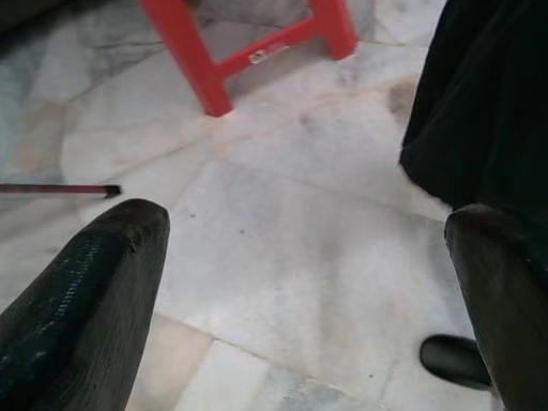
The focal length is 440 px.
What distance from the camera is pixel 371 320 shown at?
2.291ft

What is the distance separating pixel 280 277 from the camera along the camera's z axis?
2.480 ft

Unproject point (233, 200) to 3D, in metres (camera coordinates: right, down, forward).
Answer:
(-0.074, -0.009, 0.824)

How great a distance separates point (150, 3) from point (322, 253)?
478 mm

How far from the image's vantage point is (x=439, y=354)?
653 millimetres

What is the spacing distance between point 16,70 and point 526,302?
122.9 centimetres

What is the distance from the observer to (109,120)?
93.3 centimetres

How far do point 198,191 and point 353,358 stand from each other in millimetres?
414

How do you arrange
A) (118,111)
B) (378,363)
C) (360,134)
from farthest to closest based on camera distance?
(118,111), (360,134), (378,363)

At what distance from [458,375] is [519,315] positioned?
656 mm

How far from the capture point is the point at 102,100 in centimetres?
95.0

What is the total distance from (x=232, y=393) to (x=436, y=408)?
317mm

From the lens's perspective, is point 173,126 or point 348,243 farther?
point 173,126

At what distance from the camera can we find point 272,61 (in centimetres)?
88.1

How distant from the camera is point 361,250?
736mm

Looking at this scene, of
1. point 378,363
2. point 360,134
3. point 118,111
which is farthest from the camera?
point 118,111

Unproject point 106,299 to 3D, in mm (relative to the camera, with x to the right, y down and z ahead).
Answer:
(-25, 14, 65)

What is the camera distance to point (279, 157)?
2.713ft

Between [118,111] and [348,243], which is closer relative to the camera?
[348,243]

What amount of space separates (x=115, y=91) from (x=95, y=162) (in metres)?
0.165

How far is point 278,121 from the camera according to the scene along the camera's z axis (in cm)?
84.8

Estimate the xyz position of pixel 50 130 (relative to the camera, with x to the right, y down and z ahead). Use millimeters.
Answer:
(-496, -168, 966)
